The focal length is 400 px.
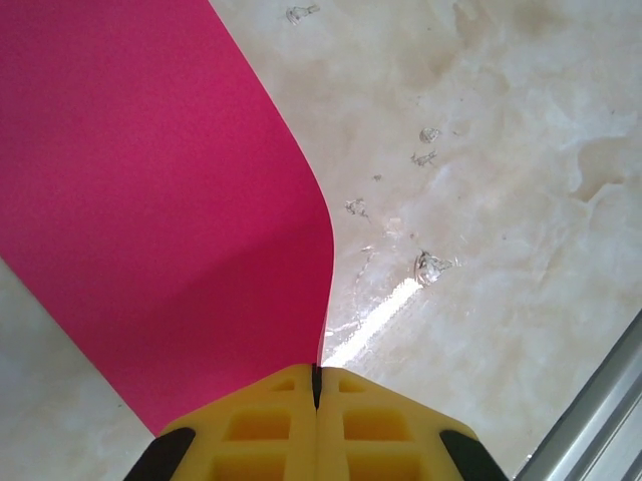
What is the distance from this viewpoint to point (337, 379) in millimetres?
84

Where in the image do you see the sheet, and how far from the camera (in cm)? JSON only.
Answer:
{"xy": [149, 200], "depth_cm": 12.9}

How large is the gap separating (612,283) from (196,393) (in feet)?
0.673

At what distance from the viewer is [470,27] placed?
0.575ft

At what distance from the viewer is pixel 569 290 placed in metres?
0.191

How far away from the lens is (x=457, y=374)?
172 mm

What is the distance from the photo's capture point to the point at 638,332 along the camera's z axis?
201 millimetres

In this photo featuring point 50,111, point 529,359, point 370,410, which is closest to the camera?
point 370,410

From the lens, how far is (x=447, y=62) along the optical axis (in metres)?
0.172

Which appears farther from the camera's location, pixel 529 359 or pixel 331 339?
pixel 529 359

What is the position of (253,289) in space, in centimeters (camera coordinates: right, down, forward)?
(-2.1, 1.6, 13.9)

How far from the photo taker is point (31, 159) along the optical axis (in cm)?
12.0

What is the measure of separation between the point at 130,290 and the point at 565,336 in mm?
194

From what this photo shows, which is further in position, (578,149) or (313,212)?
(578,149)

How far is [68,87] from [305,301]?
0.342 ft

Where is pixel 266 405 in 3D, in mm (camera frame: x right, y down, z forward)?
(-9, 30, 72)

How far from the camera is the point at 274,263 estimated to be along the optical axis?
142 mm

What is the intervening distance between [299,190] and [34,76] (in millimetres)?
91
